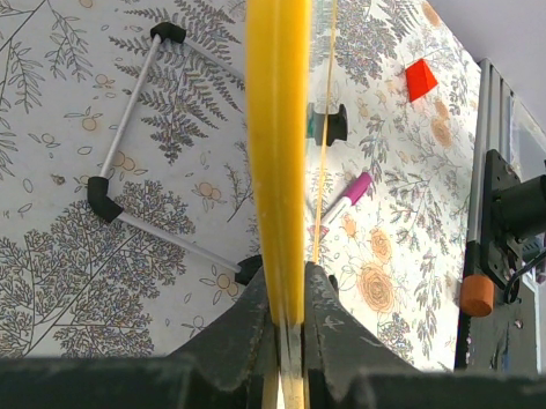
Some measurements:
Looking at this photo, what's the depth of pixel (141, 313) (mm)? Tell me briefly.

Pixel (141, 313) sits 265 mm from the camera.

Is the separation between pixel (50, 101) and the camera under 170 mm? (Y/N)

N.

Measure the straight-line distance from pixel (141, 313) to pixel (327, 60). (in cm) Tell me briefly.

A string stretched from pixel (141, 313) to pixel (327, 60) would measure 30.6 cm.

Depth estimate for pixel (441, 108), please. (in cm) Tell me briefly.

Pixel (441, 108) appears at a camera distance of 60.1 cm.

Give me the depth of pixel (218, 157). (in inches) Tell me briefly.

Relative to the camera, pixel (218, 157) sits at a depth of 13.4 in.

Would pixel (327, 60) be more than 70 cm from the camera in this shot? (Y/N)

N.

